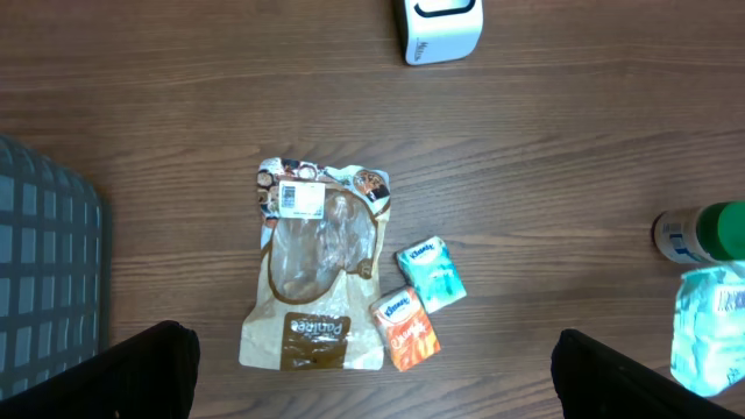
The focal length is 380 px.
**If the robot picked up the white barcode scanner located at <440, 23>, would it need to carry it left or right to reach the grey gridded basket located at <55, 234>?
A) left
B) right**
A

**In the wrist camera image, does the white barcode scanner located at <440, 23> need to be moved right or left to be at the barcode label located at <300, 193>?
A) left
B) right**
A

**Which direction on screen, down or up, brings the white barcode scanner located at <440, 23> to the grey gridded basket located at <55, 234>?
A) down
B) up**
A

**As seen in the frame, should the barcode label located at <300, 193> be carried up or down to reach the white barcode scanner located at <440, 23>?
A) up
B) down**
A

